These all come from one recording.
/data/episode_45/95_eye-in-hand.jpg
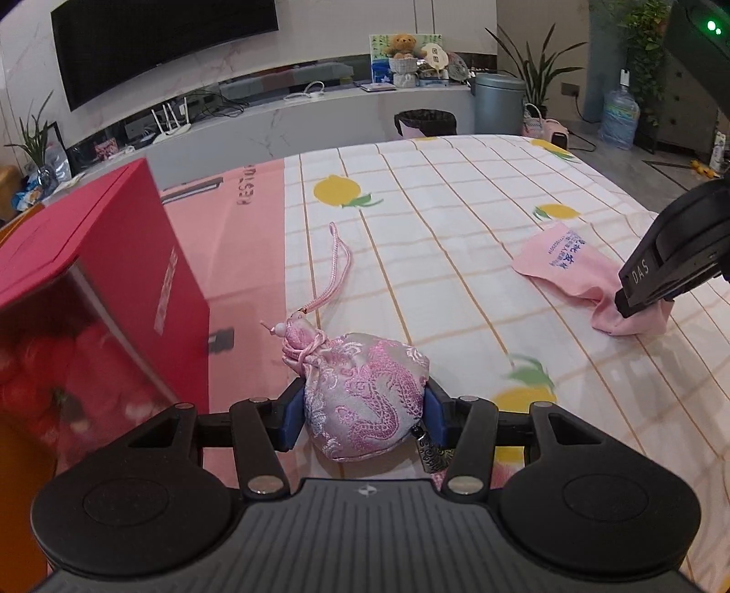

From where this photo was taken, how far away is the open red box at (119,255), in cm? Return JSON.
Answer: {"result_cm": 10.6}
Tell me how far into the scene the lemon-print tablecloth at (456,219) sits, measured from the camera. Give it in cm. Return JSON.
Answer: {"result_cm": 27.4}
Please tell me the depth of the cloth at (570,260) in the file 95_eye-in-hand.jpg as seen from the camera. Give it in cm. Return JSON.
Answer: {"result_cm": 20.6}
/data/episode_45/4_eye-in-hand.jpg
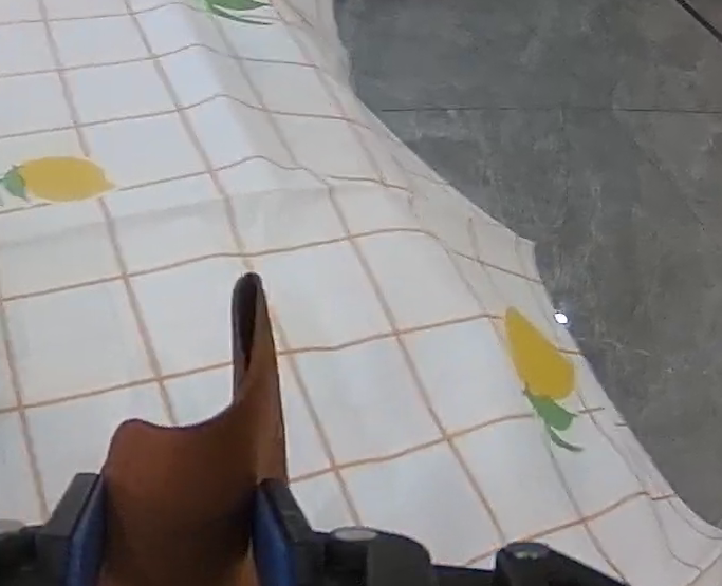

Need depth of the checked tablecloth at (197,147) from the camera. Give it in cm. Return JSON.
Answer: {"result_cm": 33.8}
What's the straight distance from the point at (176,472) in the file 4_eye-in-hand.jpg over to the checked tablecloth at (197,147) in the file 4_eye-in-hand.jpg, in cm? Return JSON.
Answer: {"result_cm": 24.2}
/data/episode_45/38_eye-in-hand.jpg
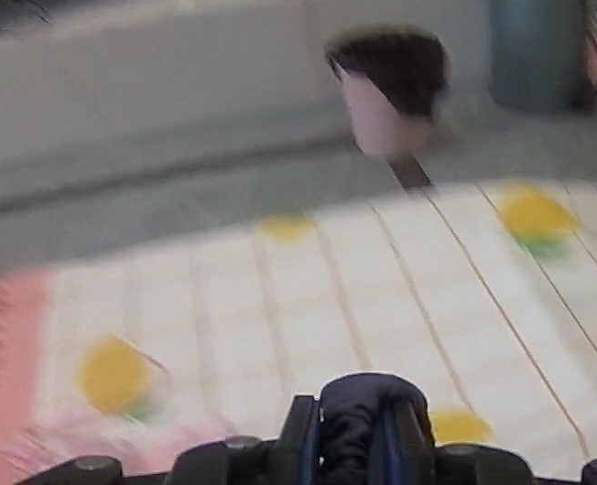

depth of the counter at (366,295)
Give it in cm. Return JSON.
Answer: {"result_cm": 46.2}
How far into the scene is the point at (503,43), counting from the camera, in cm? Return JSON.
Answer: {"result_cm": 152.8}
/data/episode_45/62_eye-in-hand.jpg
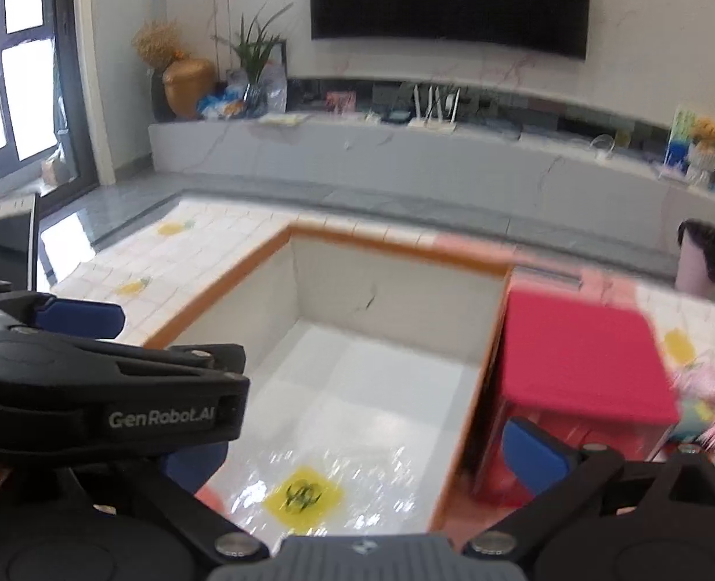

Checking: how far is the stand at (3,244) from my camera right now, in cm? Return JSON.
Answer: {"result_cm": 37.0}
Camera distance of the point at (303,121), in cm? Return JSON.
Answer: {"result_cm": 185.2}
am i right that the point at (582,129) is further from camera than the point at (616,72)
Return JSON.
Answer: {"result": true}
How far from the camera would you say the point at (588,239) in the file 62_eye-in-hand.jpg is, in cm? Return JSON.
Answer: {"result_cm": 151.5}
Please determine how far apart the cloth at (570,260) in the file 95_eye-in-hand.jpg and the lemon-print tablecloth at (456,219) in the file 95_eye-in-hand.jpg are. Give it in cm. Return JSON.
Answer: {"result_cm": 10.3}
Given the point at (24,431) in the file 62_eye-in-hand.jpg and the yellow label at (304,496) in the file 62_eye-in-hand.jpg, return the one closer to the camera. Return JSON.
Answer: {"result": "point at (24,431) in the file 62_eye-in-hand.jpg"}
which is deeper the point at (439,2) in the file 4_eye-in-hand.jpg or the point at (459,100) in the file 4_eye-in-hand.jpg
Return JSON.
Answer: {"result": "point at (439,2) in the file 4_eye-in-hand.jpg"}
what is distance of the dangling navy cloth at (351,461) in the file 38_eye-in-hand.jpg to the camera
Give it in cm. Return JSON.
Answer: {"result_cm": 12.6}
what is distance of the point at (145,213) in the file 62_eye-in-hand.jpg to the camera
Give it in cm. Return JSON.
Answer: {"result_cm": 182.8}
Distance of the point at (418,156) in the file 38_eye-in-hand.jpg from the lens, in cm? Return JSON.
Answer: {"result_cm": 143.8}
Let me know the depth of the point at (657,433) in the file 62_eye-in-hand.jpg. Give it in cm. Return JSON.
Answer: {"result_cm": 20.7}
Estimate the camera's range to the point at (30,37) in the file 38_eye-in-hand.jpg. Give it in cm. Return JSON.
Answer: {"result_cm": 151.6}
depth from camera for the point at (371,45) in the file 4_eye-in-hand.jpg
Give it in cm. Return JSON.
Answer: {"result_cm": 126.0}
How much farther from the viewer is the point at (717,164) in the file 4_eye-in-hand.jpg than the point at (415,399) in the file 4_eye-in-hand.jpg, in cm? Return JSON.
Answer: {"result_cm": 110.9}
